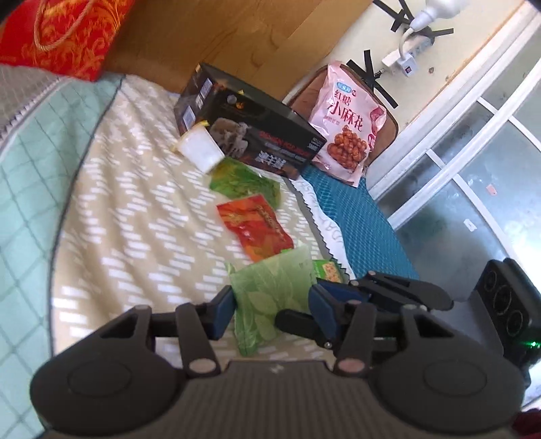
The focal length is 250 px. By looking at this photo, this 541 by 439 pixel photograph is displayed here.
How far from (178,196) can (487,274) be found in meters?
0.271

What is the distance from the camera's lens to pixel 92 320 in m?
0.094

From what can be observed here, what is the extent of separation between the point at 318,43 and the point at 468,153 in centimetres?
49.4

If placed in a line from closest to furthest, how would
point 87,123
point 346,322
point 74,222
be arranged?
1. point 346,322
2. point 74,222
3. point 87,123

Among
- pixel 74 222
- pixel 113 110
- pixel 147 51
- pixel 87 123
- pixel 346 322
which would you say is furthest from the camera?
pixel 147 51

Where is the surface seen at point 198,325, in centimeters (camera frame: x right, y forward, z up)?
(-2.7, 8.0, -3.3)

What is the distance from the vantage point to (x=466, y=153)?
0.528m

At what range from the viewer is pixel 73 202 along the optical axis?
12.8 centimetres

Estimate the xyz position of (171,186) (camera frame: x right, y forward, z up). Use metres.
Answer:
(-0.093, 0.205, 0.039)

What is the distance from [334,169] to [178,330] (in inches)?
19.28

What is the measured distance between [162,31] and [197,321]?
1.498 feet

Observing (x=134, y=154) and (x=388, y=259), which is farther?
(x=388, y=259)

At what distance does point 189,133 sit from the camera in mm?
226

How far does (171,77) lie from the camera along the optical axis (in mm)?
369

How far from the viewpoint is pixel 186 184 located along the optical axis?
22.4 centimetres

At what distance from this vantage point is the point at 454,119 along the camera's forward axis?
23.01 inches

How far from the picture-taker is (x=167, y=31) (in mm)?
295

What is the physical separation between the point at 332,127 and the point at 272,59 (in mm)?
183

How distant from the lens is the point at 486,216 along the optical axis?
1.578ft

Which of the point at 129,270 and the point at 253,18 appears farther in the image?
the point at 253,18

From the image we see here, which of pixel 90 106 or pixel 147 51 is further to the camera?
pixel 147 51

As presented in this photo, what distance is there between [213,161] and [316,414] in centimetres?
24.2

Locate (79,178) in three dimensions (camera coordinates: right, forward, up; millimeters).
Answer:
(-149, 144, 40)
